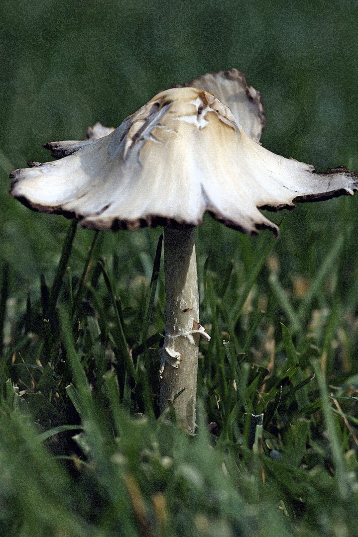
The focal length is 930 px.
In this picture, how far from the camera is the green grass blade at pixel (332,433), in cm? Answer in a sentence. The estimated depth of the green grass blade at pixel (332,433) from the camera is 23.1 cm.
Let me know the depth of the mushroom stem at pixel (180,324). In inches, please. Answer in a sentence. From where the picture was taken, the mushroom stem at pixel (180,324) is about 10.1 in away.
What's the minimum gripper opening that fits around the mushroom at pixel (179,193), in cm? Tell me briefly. Measured across, the mushroom at pixel (179,193) comes to 8.7 cm.
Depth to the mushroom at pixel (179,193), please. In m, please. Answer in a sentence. The camera is separated from the mushroom at pixel (179,193) by 0.221 m.
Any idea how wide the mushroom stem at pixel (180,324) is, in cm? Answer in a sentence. The estimated width of the mushroom stem at pixel (180,324) is 0.9 cm.
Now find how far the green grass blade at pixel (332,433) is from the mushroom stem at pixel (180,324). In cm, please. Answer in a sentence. In the real scene, the mushroom stem at pixel (180,324) and the green grass blade at pixel (332,433) are separated by 5.2 cm, point to point.
